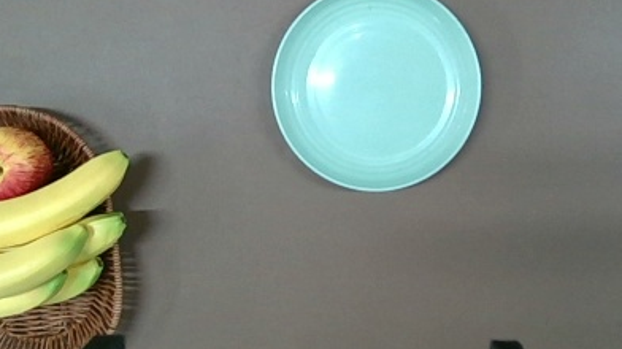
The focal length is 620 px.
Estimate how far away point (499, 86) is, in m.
0.606
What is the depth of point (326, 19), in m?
0.594
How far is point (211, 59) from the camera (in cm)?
61.0
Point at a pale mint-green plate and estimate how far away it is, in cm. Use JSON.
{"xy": [376, 70], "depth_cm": 60.2}
